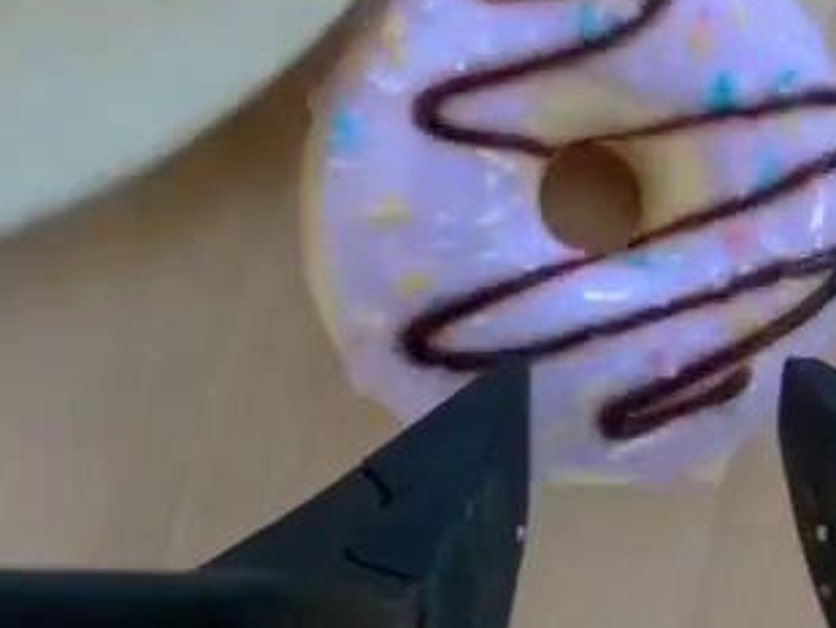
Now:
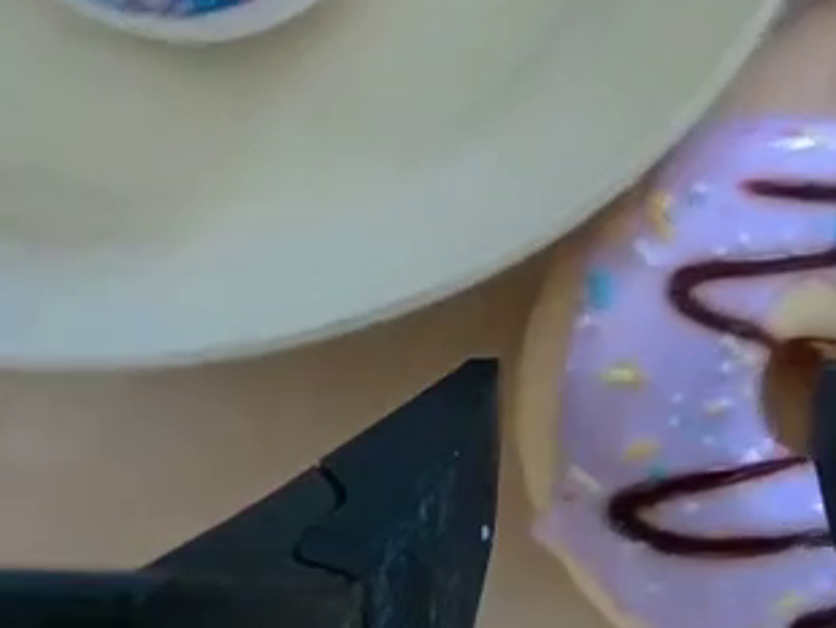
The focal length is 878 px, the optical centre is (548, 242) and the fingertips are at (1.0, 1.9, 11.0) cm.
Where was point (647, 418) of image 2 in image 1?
[418, 245]
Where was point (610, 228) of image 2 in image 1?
[344, 65]
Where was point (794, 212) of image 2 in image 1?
[534, 11]
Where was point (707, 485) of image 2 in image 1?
[493, 298]
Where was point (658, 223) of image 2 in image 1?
[392, 49]
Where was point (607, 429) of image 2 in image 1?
[379, 264]
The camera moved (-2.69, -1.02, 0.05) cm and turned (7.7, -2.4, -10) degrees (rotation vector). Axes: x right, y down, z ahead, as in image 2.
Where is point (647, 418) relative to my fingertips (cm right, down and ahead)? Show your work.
In image 1: (418, 245)
Lens distortion: small
With the camera's turn undone = (418, 245) rotated by (-7.7, 2.4, 10) degrees = (446, 343)
Parallax in x = 446 - 647 = -201 px
Pixels from centre = 446 - 548 = -102 px
Depth = (focal length · move right - pixels from centre · move ahead) / parallax = (878 · (-2.69) - (-102) · 0.05) / (-201) = (-2361.82 - (-5.1)) / (-201) = -2356.72 / (-201) = 11.7 cm
Right of the camera = (x - centre x) · depth / focal length = (647 - 548) · 11.7 / 878 = 1.3 cm
Down from the camera = (y - centre y) · depth / focal length = (418 - 242) · 11.7 / 878 = 2.3 cm
From the fingertips = (right, down, depth) - fingertips = (1.3, 2.3, 11.7) - (1.0, 1.9, 11.0) = (0.3, 0.4, 0.7) cm
Between the fingers? maybe
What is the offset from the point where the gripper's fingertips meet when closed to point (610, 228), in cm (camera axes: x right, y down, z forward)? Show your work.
In image 1: (344, 65)
Lens distortion: small
With the camera's turn undone = (344, 65) rotated by (-7.7, 2.4, 10) degrees = (409, 157)
Parallax in x = 409 - 610 = -201 px
Pixels from centre = 409 - 548 = -139 px
Depth = (focal length · move right - pixels from centre · move ahead) / parallax = (878 · (-2.69) - (-139) · 0.05) / (-201) = (-2361.82 - (-6.95)) / (-201) = -2354.87 / (-201) = 11.7 cm
Right of the camera = (x - centre x) · depth / focal length = (610 - 548) · 11.7 / 878 = 0.8 cm
Down from the camera = (y - centre y) · depth / focal length = (228 - 242) · 11.7 / 878 = -0.2 cm
From the fingertips = (right, down, depth) - fingertips = (0.8, -0.2, 11.7) - (1.0, 1.9, 11.0) = (-0.2, -2.1, 0.7) cm
Between the fingers? maybe
